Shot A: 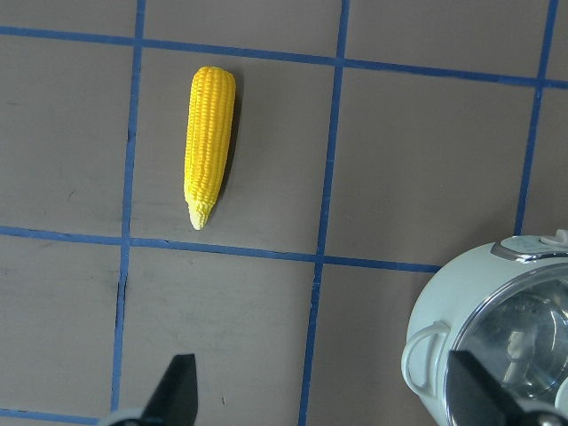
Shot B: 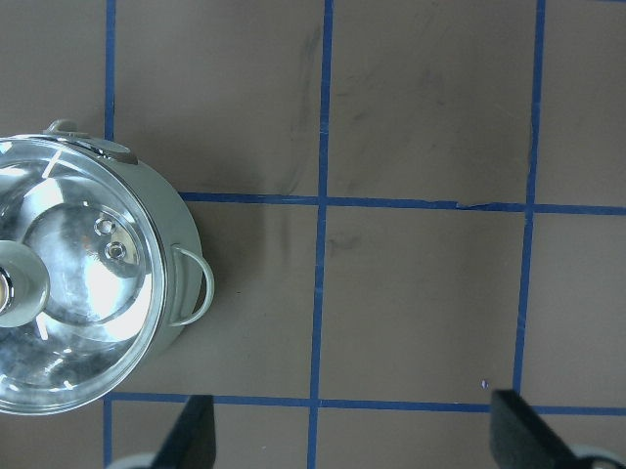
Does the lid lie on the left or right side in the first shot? right
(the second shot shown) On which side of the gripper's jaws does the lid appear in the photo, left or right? left
